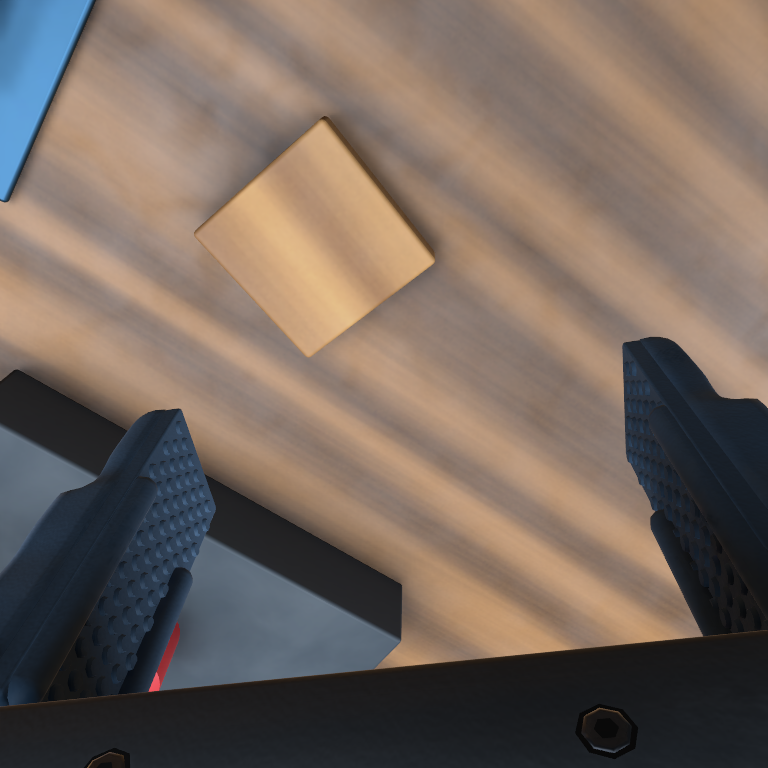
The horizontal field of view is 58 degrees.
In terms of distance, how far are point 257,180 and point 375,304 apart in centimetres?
6.7

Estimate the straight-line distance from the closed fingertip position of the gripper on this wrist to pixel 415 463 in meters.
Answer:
0.185

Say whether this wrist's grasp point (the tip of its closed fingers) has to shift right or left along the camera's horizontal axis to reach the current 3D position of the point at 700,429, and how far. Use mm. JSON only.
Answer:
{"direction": "right", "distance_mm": 45}

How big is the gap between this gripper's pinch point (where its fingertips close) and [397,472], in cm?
18.8

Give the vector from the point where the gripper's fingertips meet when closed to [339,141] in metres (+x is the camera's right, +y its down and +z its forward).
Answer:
(-0.021, -0.101, 0.105)

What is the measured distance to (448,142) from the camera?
0.269m

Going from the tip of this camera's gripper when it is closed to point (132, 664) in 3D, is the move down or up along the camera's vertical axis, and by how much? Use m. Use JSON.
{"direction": "down", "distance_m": 0.036}

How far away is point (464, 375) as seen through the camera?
0.314m

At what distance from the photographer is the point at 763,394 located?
312 millimetres

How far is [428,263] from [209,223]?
88mm

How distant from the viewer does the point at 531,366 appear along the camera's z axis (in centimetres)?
31.0

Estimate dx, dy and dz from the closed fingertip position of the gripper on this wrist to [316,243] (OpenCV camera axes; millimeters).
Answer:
(-31, -66, 122)

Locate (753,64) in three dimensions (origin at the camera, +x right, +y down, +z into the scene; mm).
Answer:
(135, -117, 253)

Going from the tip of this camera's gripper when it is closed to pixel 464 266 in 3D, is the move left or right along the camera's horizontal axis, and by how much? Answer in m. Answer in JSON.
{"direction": "right", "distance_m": 0.029}

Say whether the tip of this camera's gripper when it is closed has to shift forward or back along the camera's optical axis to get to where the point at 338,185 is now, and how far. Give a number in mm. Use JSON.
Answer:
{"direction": "forward", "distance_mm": 111}

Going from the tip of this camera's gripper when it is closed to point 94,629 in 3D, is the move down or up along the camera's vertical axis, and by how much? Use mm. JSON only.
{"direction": "down", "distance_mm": 28}

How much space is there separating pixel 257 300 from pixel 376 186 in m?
0.068

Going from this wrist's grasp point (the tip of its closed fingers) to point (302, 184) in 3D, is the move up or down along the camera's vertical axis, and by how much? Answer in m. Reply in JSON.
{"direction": "up", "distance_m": 0.087}

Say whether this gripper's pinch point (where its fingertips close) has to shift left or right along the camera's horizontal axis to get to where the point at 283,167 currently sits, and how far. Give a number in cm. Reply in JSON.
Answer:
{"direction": "left", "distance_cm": 4.3}

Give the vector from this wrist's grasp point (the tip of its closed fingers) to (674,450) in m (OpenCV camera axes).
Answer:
(0.041, 0.000, -0.046)
